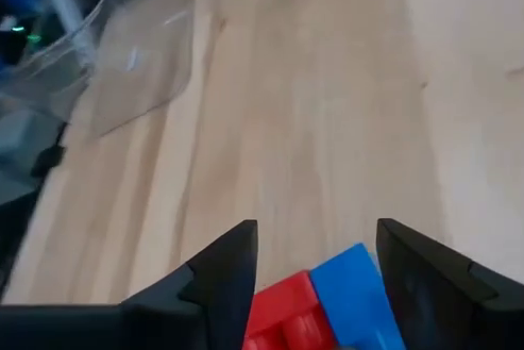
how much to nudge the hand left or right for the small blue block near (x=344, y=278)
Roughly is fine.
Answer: 18 mm right
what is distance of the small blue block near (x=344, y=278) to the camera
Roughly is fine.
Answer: about 165 mm
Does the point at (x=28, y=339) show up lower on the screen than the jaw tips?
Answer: yes
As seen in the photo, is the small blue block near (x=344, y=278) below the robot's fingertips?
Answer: yes
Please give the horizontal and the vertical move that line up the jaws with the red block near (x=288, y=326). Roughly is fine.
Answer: 9 mm left, 77 mm down
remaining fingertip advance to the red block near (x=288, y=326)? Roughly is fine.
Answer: about 39 mm
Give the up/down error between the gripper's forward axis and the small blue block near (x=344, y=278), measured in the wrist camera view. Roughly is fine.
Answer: 50 mm down
